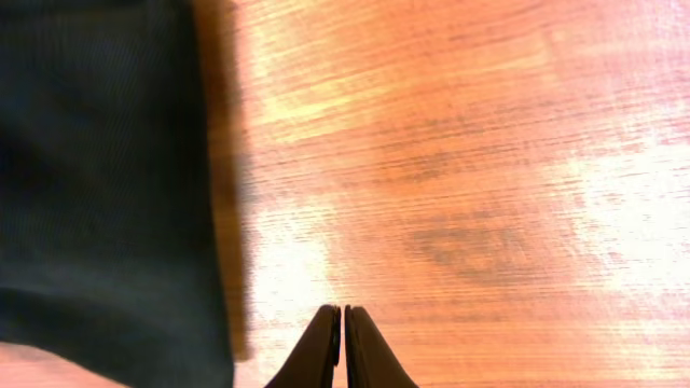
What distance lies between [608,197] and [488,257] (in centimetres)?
4.0

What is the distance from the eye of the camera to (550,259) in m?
0.119

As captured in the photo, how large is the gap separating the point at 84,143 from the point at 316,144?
0.080 meters

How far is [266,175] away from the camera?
4.69 inches

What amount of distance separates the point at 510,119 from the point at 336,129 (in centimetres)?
5.1

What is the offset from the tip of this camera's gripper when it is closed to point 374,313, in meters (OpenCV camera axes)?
(0.014, 0.014, 0.047)

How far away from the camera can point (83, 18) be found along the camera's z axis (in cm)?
10.1

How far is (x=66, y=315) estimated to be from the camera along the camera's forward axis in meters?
0.160

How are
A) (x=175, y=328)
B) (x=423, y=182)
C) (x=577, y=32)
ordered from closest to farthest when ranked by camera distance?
(x=577, y=32) → (x=423, y=182) → (x=175, y=328)

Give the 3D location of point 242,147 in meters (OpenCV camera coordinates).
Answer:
(-0.033, -0.015, 0.116)

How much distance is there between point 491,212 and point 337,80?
0.213 feet

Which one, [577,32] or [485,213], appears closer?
[577,32]

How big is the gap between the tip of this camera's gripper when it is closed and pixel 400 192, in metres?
0.045

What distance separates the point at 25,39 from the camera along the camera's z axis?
0.106m

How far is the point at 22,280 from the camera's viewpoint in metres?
0.152

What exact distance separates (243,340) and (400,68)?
0.135 m

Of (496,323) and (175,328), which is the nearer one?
(496,323)

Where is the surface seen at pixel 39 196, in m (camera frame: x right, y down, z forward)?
(-0.114, 0.001, 0.131)

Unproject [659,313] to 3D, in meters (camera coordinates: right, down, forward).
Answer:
(0.113, 0.043, 0.124)

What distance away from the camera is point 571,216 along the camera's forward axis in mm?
111

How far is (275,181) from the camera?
12.0 centimetres

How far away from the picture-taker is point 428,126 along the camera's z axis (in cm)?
10.5

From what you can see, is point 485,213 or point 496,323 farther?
point 496,323

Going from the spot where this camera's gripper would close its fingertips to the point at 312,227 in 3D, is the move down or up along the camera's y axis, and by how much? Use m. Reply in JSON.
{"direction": "up", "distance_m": 0.022}

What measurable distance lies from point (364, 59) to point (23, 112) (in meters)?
0.116

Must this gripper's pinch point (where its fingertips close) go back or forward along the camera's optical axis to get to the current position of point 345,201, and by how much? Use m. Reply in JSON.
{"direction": "forward", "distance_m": 0.025}

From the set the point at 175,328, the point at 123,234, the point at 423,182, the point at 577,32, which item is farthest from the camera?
the point at 175,328
